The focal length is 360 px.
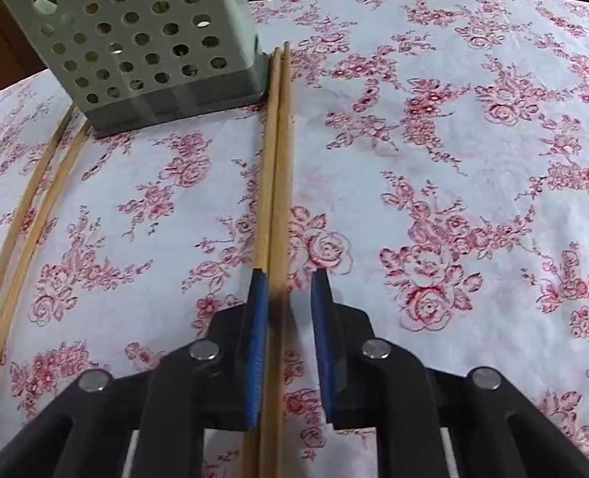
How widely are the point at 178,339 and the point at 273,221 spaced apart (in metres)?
0.062

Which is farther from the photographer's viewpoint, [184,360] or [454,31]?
[454,31]

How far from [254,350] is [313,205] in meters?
0.082

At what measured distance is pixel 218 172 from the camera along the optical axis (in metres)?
0.176

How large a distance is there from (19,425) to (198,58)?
214 millimetres

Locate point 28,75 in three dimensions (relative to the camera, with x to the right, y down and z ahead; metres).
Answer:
(-1.385, -0.793, 1.355)

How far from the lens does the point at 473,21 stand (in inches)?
8.43

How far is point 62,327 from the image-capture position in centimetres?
14.5

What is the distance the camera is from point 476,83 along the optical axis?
0.581 feet

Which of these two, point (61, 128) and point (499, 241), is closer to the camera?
point (499, 241)

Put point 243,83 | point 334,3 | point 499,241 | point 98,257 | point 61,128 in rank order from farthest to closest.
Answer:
1. point 334,3
2. point 61,128
3. point 243,83
4. point 98,257
5. point 499,241

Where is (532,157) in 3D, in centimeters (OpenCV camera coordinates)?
(11.6, -3.6, 14.5)

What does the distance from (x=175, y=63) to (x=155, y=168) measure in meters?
0.060

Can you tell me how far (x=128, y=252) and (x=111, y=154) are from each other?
0.082m

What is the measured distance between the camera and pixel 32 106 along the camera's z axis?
0.274m

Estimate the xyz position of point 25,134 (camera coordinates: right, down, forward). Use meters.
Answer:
(-0.243, -0.086, 0.250)

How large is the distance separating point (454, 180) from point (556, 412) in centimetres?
10.7

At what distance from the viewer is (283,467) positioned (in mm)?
103

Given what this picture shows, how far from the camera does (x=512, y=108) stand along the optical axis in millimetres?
163

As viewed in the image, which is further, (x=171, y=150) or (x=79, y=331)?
(x=171, y=150)

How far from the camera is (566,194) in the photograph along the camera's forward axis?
131 millimetres

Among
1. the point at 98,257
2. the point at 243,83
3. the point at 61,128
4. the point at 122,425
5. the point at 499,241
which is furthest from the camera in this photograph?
the point at 61,128

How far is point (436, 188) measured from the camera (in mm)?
148
